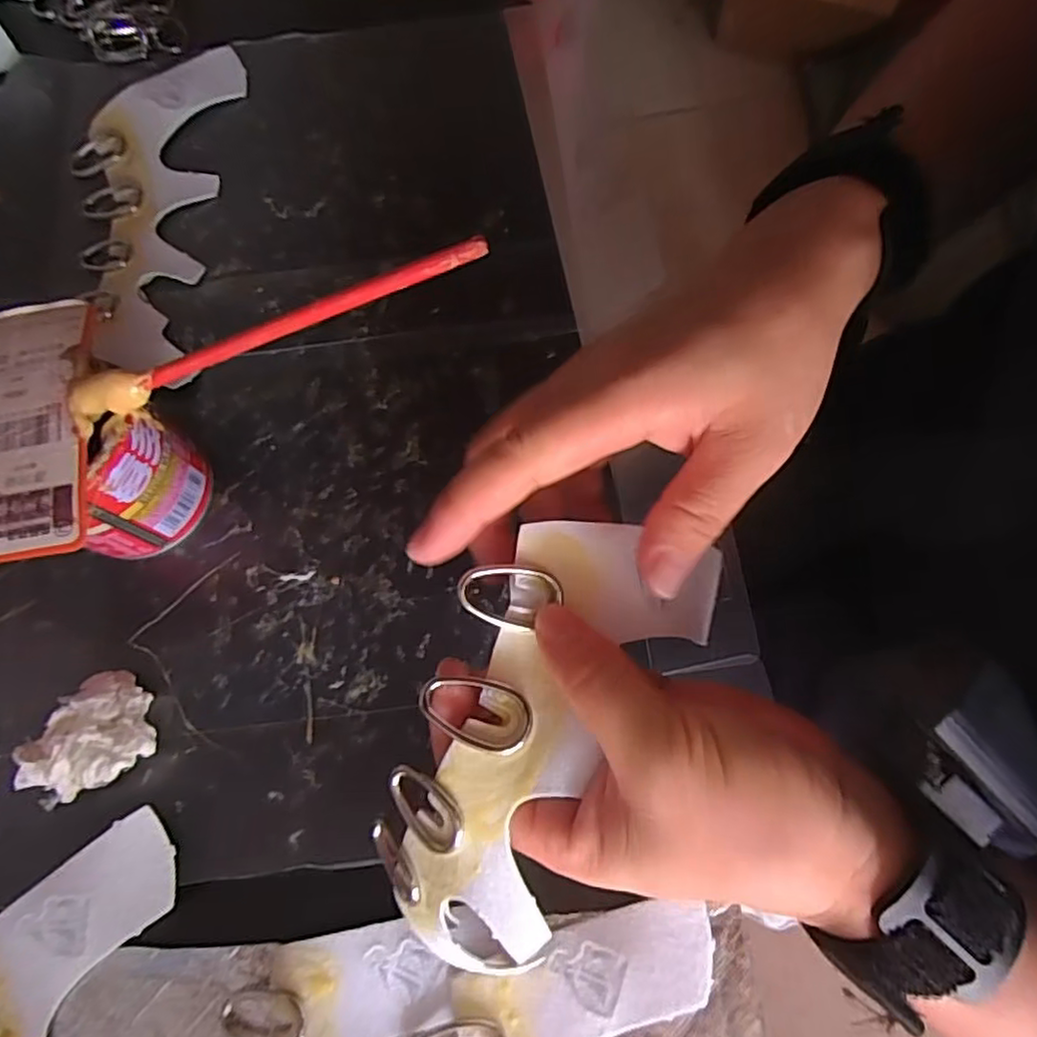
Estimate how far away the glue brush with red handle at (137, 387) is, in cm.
21.3
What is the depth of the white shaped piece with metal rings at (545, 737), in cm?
20.4
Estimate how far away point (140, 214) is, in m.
0.337
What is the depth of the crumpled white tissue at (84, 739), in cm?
25.7
